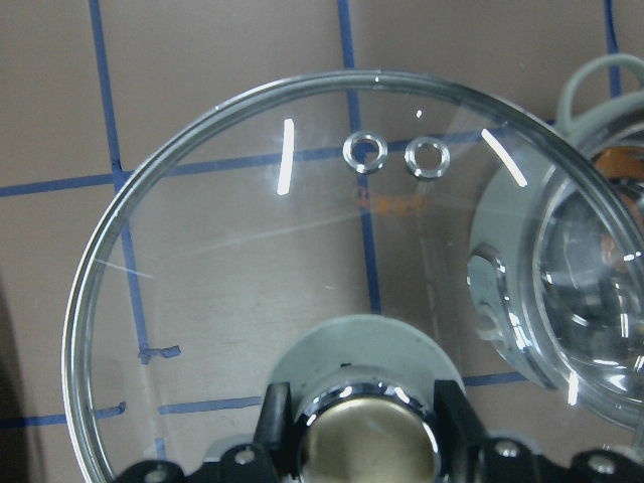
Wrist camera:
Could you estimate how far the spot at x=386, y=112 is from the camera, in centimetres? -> The depth is 40.8cm.
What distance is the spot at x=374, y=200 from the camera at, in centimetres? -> The spot at x=374, y=200 sits about 44.6cm away.
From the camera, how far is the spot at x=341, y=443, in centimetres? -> About 12.7cm from the camera.
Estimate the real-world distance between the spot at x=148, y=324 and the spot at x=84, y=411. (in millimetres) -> It's about 294mm.
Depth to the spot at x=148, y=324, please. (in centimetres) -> It's about 46.8cm away.
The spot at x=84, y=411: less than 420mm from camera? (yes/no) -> yes
